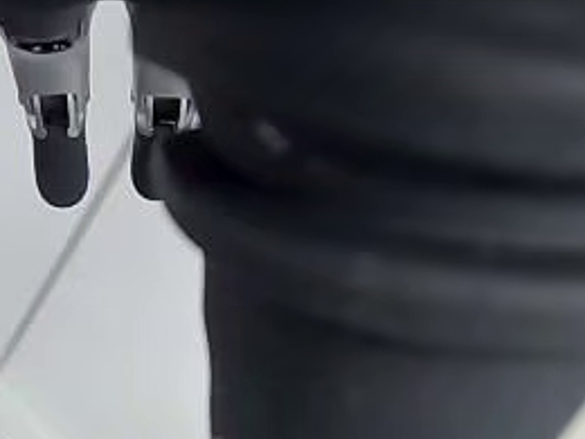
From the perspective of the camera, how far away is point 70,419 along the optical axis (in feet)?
1.757

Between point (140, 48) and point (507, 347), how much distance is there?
4.5cm

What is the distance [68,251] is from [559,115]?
0.391 meters

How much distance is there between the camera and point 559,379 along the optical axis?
6.9 cm

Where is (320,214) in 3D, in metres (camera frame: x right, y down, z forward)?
(0.002, 0.000, 0.064)

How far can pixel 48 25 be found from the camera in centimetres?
13.1

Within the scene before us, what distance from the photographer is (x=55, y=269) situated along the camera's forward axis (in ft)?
1.412

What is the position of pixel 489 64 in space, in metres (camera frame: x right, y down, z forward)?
(0.014, -0.012, 0.057)

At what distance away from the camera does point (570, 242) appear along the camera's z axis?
62 millimetres

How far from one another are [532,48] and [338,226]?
0.020 m

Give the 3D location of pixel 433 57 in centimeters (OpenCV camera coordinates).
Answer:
(1.0, -1.2, 5.6)

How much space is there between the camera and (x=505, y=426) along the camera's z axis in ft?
0.225

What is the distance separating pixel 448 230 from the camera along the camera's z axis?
63 mm

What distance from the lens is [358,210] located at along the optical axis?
63mm

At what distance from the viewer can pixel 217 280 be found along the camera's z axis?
70mm
